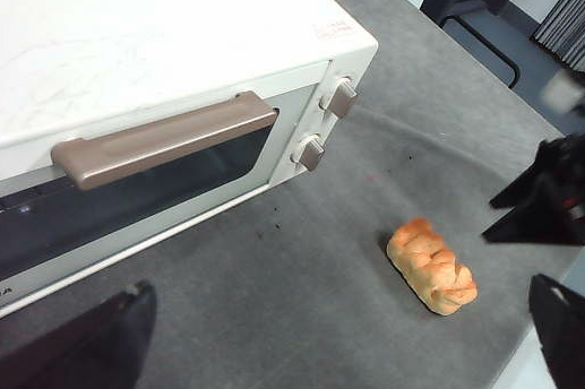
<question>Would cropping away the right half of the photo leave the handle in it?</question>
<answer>yes</answer>
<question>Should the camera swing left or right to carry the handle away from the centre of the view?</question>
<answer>right</answer>
